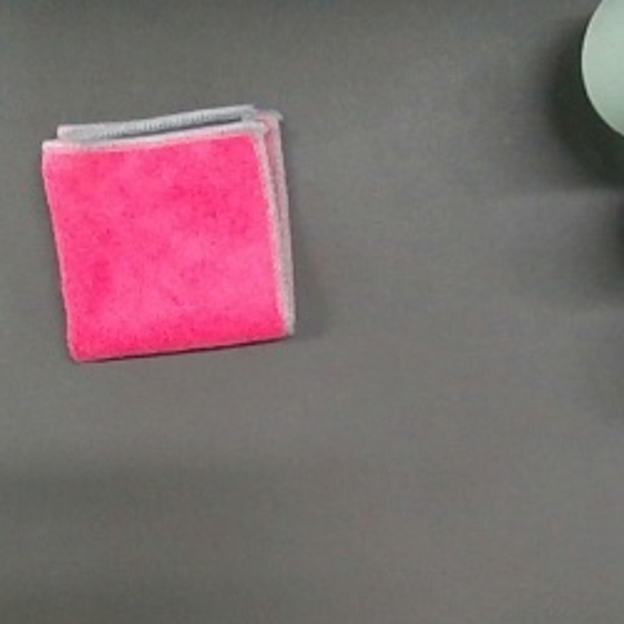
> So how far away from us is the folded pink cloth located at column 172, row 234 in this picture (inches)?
19.8 in.
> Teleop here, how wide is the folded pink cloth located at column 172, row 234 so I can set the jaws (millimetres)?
123 mm or so.
